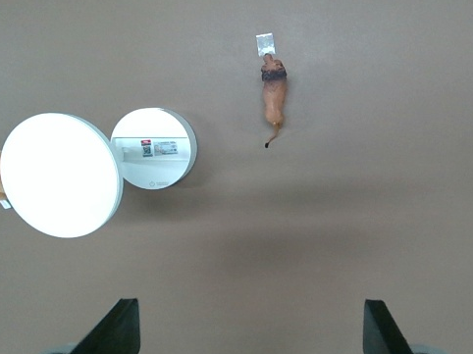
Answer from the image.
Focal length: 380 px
**What planar nudge makes the fingers point straight at the white stand located at (154, 149)?**
Left: 16.7 cm, up: 5.1 cm.

**how much further does the gripper need to advance to be level with the white stand located at (154, 149)**
Roughly 39.1 cm.

